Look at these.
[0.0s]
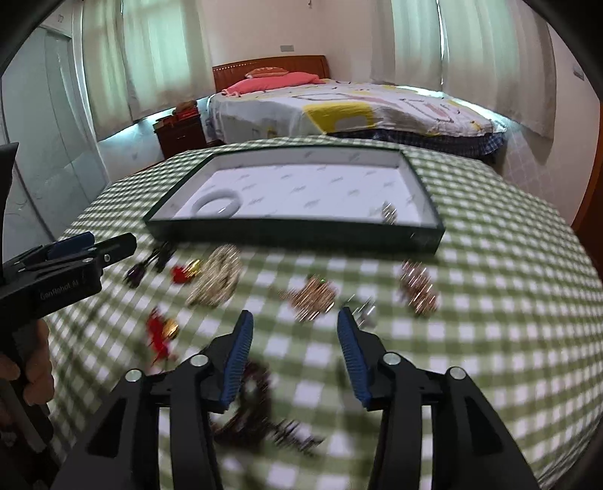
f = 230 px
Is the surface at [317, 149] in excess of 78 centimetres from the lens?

No.

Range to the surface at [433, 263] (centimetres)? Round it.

19 centimetres.

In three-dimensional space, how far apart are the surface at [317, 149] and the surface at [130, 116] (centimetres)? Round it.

240 centimetres.

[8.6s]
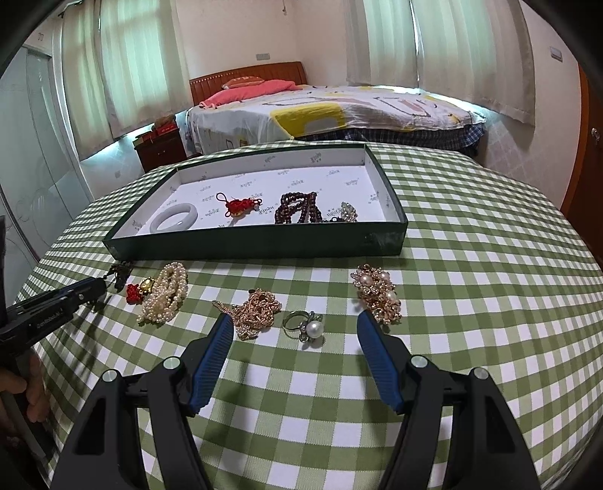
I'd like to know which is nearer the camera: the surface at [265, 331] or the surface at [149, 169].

The surface at [265, 331].

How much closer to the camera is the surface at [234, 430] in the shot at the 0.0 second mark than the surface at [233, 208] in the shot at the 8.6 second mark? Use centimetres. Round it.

14 centimetres.

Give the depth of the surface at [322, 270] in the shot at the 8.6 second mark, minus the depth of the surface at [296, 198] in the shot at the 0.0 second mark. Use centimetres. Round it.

-10 centimetres.

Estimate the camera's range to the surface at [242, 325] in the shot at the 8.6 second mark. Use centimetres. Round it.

15 centimetres.

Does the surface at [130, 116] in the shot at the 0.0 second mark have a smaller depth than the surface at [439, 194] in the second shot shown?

No.

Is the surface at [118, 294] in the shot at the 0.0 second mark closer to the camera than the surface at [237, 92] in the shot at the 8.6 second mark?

Yes.

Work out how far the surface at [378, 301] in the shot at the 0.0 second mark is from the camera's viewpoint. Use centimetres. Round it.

17 centimetres.

